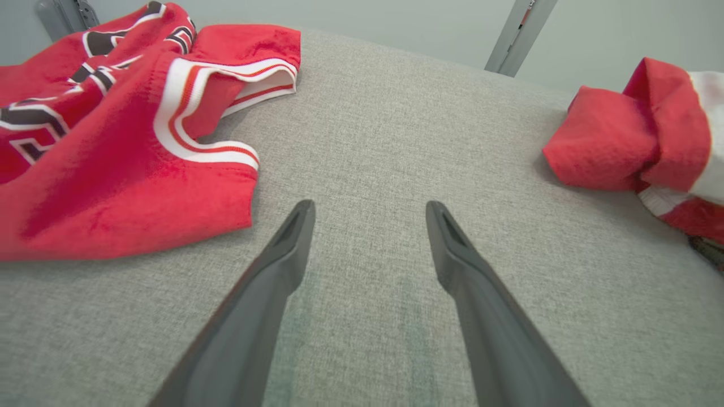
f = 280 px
What distance is the surface at (x=524, y=236) from the camera at (centimetres)? Round it. Reply in plain English.
Measured from the camera, the surface at (x=524, y=236) is 16 centimeters away.
need distance the surface at (x=524, y=236) to the surface at (x=558, y=217)
I need it in centimetres. Round it. Reply in plain English.
A straight line from the surface at (x=524, y=236) to the surface at (x=558, y=217) would be 4 centimeters long.
dist the surface at (x=173, y=312) to the surface at (x=79, y=362) (centimetres)? Round it. Reply in plain English.
The real-world distance between the surface at (x=173, y=312) and the surface at (x=79, y=362) is approximately 4 centimeters.
